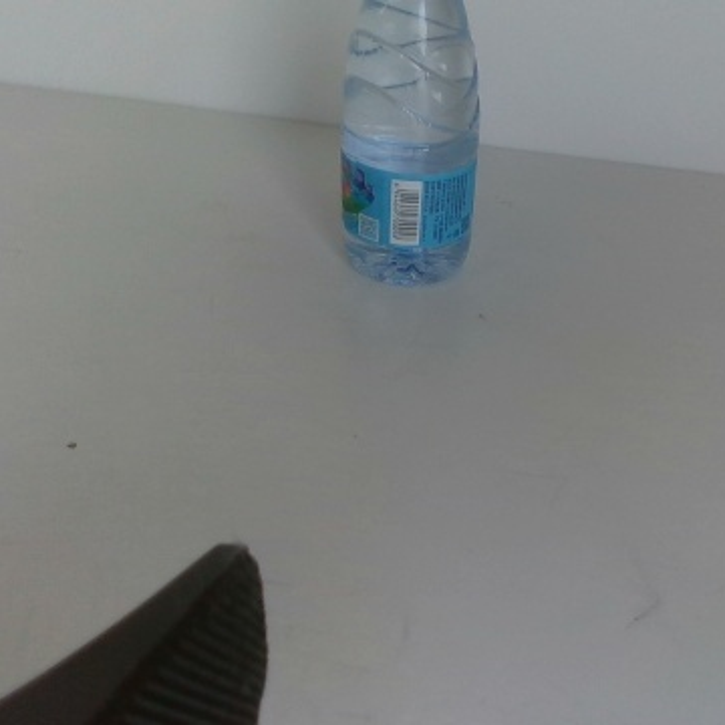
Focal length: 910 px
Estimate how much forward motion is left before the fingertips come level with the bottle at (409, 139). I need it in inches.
12.3 in

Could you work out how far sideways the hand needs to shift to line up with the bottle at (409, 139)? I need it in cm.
3.7 cm to the left

